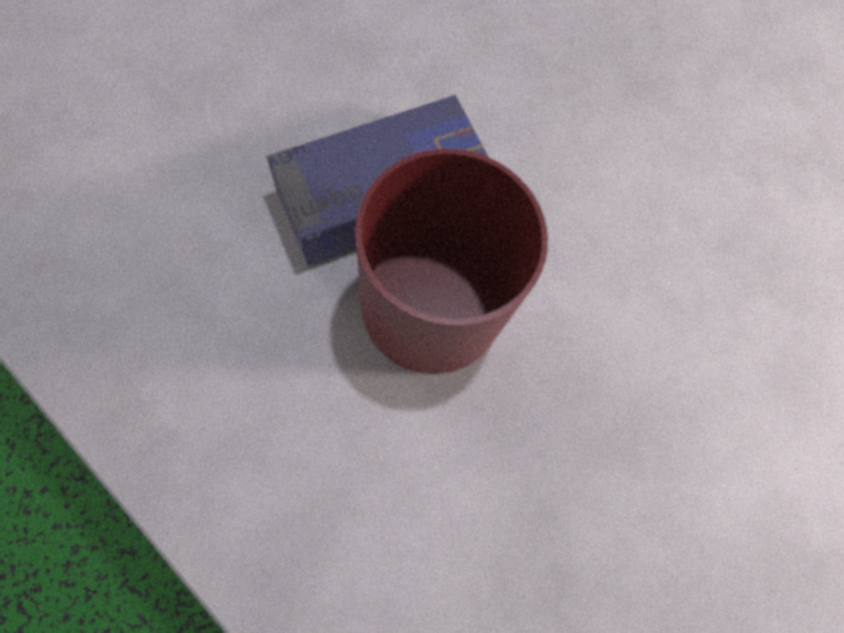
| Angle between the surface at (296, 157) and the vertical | 90° |
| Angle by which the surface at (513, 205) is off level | 90° |
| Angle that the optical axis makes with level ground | 71° |
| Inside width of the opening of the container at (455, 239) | 84 mm |
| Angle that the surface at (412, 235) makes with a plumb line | 1° |
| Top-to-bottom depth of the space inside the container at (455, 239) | 95 mm |
